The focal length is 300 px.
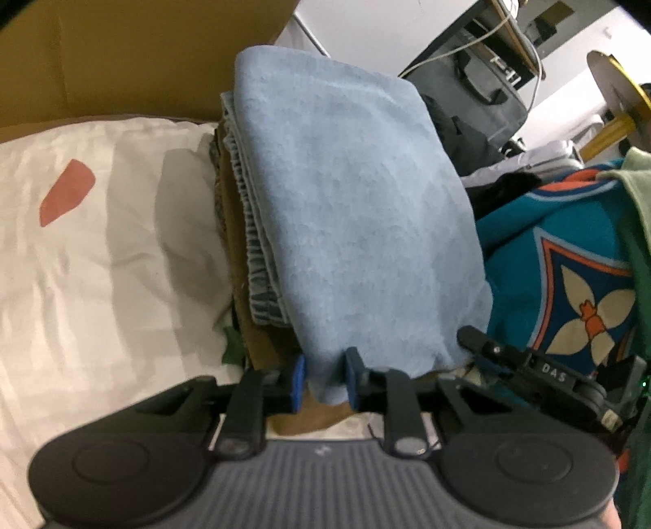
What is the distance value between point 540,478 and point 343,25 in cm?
40.9

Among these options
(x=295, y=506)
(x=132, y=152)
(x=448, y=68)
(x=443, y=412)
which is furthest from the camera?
(x=448, y=68)

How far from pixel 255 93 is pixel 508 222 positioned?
12.78 inches

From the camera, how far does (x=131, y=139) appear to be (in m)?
0.24

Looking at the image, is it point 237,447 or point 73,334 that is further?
point 73,334

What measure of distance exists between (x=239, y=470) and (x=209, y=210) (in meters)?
0.26

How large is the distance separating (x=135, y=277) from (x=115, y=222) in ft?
0.19

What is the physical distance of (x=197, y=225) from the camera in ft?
0.84

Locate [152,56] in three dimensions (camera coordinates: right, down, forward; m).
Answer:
(-0.166, -0.208, 0.196)

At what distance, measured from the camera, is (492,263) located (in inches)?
13.96

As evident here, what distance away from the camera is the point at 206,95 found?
0.927ft

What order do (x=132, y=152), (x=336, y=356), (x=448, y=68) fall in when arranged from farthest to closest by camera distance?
1. (x=448, y=68)
2. (x=132, y=152)
3. (x=336, y=356)

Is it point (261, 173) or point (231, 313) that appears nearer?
point (261, 173)

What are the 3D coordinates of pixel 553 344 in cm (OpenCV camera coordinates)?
(30.1, 9.4, 30.7)

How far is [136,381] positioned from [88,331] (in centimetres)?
5.5

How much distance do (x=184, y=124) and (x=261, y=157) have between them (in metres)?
0.21

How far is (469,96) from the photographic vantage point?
0.57 metres

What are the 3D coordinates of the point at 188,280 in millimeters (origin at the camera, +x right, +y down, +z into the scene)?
(-115, 6, 235)

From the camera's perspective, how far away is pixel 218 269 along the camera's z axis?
9.95 inches

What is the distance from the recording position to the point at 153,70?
0.699 ft

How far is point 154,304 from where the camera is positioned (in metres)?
0.21

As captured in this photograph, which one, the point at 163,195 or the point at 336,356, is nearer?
the point at 336,356

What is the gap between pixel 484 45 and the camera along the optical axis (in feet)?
1.65
